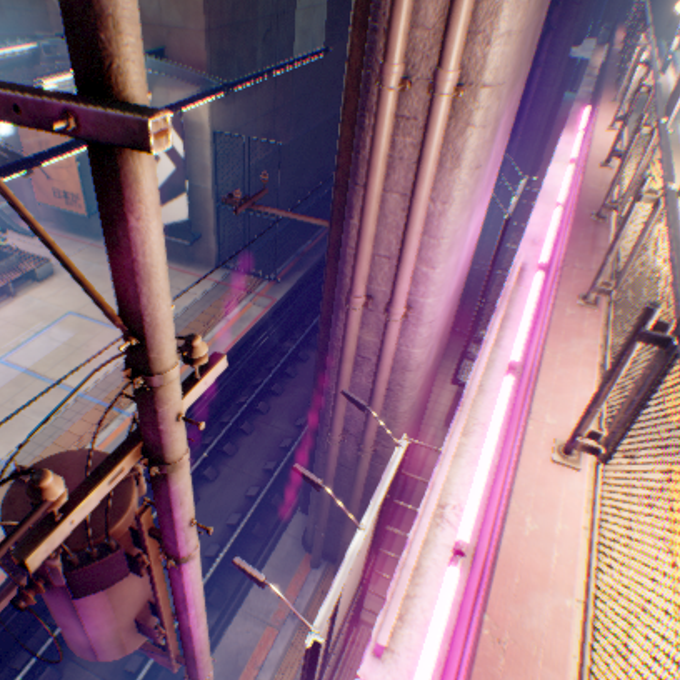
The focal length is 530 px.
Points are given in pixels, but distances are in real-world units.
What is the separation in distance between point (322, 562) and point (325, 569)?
0.54 ft

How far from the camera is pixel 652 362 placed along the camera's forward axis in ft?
12.2

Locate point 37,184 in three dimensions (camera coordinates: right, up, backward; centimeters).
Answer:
(-1199, 611, -2055)

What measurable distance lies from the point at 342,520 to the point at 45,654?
21.5 feet

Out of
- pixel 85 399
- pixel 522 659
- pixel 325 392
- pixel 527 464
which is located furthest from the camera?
pixel 85 399

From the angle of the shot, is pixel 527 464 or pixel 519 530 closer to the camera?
pixel 519 530

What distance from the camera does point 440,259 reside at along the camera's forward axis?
22.5ft

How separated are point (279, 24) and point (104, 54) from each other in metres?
21.5

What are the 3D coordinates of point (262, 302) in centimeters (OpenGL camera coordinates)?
(-282, 125, -1899)

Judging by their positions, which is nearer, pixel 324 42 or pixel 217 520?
pixel 217 520

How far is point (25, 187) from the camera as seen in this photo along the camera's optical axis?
869 inches

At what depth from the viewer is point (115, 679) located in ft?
30.6

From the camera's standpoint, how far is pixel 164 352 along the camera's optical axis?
206 centimetres

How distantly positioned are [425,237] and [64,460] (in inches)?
191

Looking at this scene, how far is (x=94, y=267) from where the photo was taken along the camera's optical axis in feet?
64.9

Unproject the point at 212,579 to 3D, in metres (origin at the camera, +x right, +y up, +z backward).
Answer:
(-2.87, -5.41, -11.22)

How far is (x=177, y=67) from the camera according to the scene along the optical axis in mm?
15485

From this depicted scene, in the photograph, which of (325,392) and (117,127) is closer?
(117,127)

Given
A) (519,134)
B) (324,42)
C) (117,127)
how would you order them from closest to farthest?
(117,127), (519,134), (324,42)

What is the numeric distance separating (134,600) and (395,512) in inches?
364

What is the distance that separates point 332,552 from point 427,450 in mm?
4210

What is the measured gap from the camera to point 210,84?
15.4 m

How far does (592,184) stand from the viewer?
9.35m
